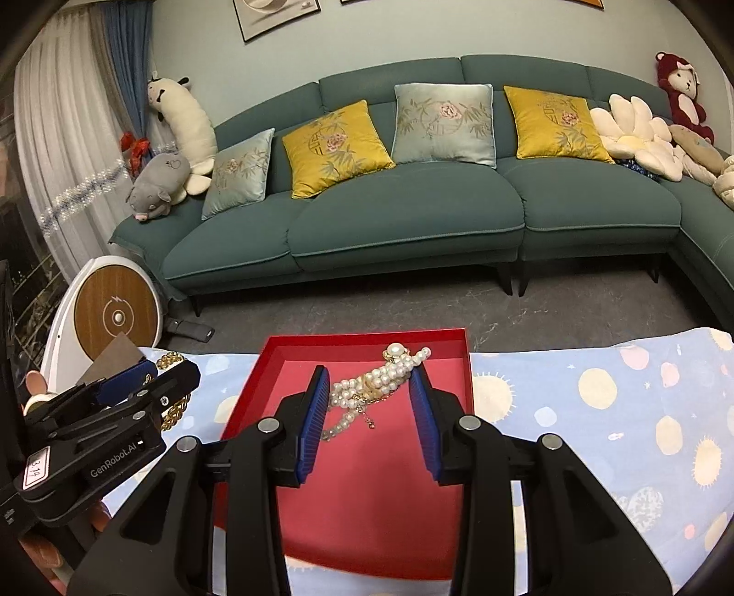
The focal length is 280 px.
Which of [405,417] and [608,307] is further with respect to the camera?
[608,307]

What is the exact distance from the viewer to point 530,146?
81.6cm

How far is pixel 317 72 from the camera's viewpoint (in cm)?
111.3

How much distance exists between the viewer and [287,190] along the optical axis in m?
1.192

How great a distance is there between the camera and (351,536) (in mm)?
179

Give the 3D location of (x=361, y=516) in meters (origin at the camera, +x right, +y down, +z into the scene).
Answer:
(-0.005, 0.193, 0.193)

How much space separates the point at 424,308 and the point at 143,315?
3.888 ft

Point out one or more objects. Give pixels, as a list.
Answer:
- gold chain (171, 410)

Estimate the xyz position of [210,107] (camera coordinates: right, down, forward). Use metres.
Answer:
(-0.984, -1.191, 1.272)

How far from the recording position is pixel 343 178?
100.5 cm

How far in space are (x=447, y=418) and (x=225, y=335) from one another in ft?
3.979

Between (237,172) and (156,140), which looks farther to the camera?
(156,140)

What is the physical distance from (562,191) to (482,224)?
283mm

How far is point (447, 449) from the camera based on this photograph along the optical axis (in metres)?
0.068

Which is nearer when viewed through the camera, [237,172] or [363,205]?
[363,205]

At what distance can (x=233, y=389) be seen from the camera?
346 millimetres

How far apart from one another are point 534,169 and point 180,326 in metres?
1.613

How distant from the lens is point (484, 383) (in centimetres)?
27.2
